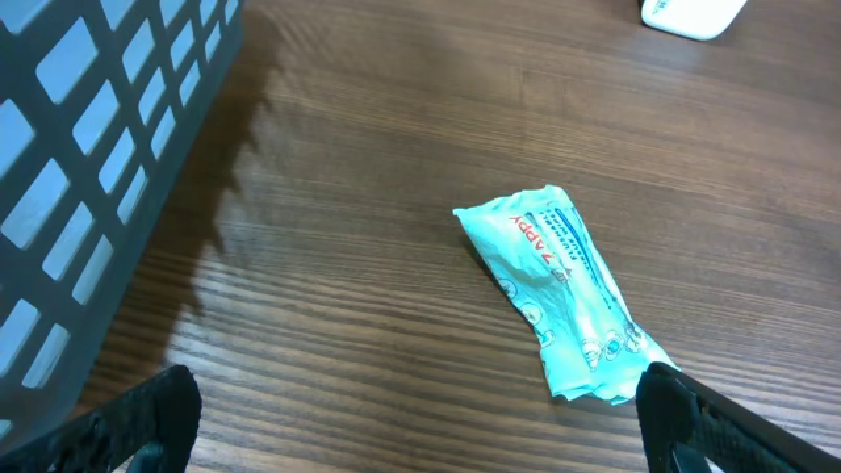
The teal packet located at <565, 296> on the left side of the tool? nope
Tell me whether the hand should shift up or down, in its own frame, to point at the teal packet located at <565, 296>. down
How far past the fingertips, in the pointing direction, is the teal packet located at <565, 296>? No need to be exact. 0.10 m
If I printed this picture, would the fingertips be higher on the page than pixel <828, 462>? yep
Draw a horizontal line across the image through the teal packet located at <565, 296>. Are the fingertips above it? nope
